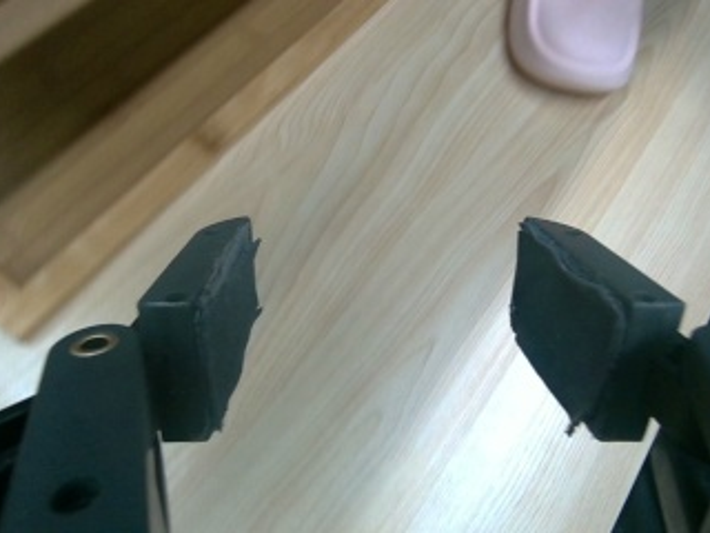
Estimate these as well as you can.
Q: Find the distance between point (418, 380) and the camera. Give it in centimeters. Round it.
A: Maybe 26 cm.
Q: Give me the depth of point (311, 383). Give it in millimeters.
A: That's 257 mm.
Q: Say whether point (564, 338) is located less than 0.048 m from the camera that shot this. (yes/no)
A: no
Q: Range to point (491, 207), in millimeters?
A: About 306 mm from the camera.
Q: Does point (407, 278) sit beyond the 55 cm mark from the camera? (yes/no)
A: no
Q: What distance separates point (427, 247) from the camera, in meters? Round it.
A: Point (427, 247) sits about 0.29 m away.
